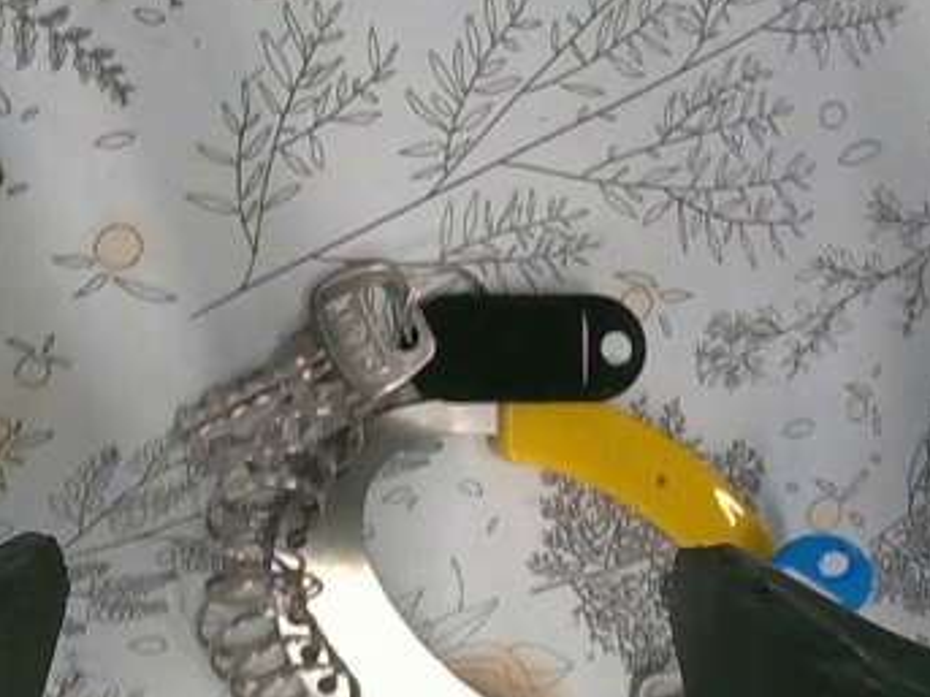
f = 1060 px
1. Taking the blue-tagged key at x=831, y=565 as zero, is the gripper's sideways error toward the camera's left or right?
left
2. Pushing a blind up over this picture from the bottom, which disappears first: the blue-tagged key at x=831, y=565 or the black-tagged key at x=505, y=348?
the blue-tagged key
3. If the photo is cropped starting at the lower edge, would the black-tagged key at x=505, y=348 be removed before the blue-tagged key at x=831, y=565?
no
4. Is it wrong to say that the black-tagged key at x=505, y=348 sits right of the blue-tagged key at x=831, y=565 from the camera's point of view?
yes
